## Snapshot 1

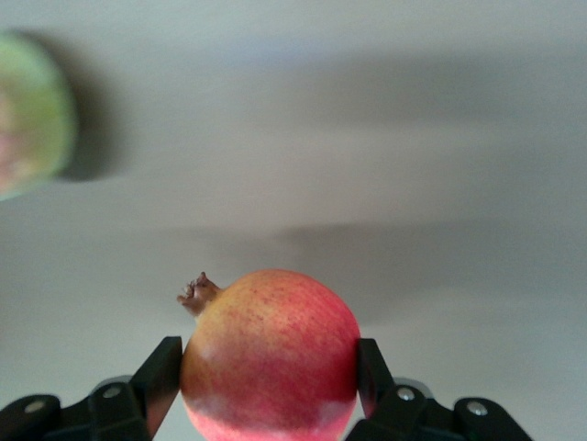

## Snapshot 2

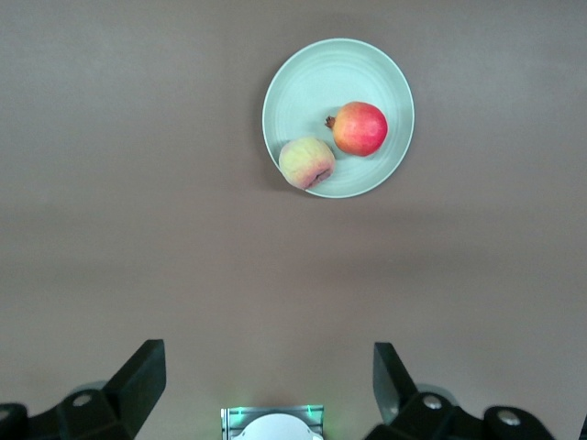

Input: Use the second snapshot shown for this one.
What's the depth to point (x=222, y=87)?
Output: 516 mm
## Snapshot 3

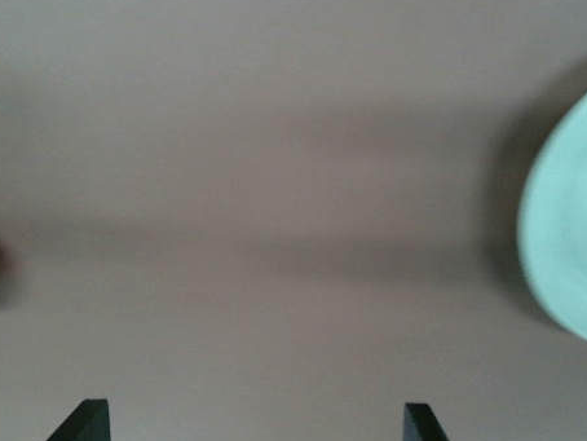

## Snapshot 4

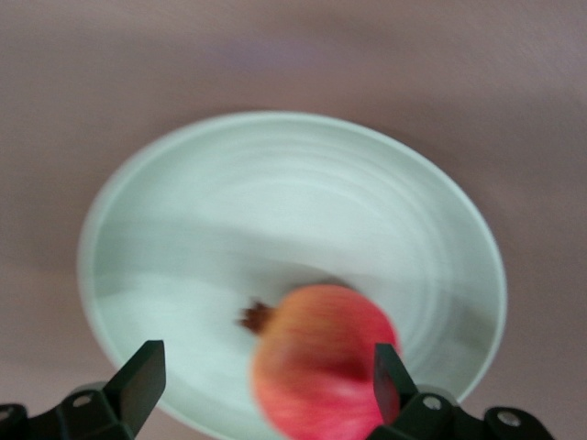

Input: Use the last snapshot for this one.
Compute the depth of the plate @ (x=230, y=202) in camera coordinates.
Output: 192 mm
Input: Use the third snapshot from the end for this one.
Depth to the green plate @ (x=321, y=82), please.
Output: 522 mm
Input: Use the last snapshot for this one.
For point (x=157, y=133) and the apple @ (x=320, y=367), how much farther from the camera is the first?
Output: 35 mm
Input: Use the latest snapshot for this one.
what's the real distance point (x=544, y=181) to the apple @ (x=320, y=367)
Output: 141 mm
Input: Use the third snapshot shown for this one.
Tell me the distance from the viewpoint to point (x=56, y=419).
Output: 440 mm
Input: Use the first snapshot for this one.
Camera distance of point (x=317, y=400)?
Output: 123 mm
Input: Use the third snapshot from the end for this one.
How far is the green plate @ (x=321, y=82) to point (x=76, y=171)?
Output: 390 mm
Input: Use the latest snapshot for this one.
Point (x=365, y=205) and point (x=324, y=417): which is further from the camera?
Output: point (x=365, y=205)
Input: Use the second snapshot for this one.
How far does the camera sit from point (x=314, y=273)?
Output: 601 mm
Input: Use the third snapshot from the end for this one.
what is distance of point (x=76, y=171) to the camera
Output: 530 mm
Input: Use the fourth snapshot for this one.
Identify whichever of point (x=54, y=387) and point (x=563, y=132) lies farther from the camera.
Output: point (x=54, y=387)
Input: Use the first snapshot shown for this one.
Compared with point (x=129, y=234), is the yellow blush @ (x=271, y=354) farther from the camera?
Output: nope
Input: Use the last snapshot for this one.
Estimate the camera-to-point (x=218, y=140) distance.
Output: 165 mm
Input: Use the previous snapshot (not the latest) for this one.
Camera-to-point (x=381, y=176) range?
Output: 351 mm
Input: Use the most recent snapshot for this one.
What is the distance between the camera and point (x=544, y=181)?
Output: 174 mm
